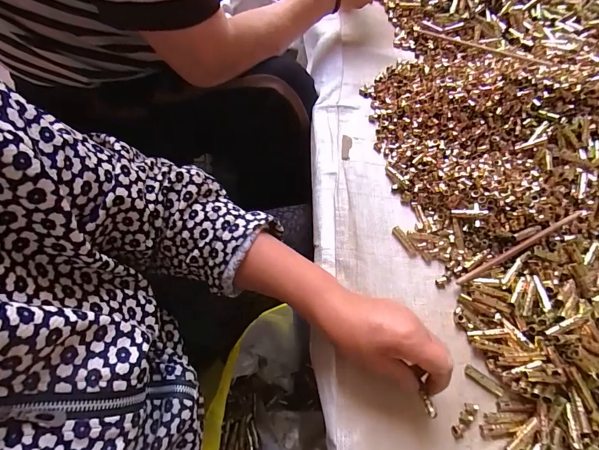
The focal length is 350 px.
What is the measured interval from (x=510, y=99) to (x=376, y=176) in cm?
22.6

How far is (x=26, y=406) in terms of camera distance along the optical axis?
210mm

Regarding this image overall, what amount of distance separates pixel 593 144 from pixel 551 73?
0.127 metres

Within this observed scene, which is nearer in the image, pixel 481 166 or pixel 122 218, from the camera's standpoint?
pixel 122 218

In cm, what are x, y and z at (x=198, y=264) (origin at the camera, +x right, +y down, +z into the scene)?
(-9.9, 3.9, 34.6)

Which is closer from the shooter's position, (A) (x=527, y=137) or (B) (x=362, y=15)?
(A) (x=527, y=137)

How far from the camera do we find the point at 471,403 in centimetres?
34.6

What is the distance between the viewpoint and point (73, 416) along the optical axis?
22.7 cm

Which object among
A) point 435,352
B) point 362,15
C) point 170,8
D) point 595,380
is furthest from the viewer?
point 362,15

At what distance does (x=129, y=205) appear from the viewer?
299mm

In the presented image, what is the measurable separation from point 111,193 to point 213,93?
0.264 metres

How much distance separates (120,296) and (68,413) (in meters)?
0.098

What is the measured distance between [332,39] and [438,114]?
9.81 inches

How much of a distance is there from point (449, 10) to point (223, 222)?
617mm

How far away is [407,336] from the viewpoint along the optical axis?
29.0 centimetres

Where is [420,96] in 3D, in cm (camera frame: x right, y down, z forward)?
(18.2, -19.1, 52.4)

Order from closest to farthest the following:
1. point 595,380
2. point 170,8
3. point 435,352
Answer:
point 435,352 → point 595,380 → point 170,8

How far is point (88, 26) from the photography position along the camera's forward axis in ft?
1.472

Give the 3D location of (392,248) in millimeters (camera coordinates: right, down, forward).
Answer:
(112, 28, 423)

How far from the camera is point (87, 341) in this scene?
239mm

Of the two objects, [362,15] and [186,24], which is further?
[362,15]

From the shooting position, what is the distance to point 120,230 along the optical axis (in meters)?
0.313

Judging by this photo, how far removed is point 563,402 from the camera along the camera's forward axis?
335 millimetres
